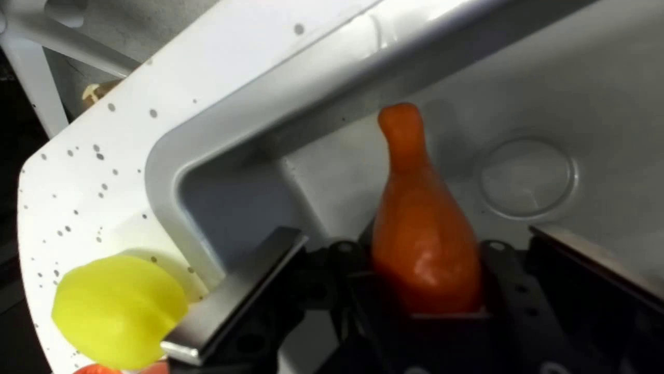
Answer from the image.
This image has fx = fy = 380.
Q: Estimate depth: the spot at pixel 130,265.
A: 150 millimetres
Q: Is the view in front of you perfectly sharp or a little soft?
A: A little soft
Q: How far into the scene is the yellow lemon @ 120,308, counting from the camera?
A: 137 millimetres
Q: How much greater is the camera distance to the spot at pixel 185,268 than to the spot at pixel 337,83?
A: 55 millimetres
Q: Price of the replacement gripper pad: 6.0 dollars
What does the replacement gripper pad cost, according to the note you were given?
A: The replacement gripper pad costs 6.0 dollars.
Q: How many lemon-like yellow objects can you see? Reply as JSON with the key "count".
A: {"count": 1}
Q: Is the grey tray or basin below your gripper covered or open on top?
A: Open on top
